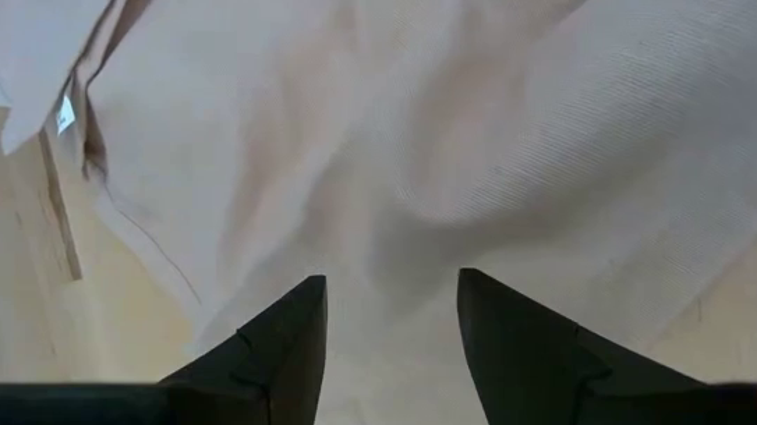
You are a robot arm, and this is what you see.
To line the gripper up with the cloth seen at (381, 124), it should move 1 millimeter to the left and 34 millimeters up.
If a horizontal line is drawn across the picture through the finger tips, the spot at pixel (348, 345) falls below it.
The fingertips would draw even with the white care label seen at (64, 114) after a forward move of 142 millimeters.
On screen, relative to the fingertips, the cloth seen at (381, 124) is higher.
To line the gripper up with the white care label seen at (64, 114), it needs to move 161 millimeters to the left.
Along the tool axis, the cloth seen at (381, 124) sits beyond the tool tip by 53 millimeters.
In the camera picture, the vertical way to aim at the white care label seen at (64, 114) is up.
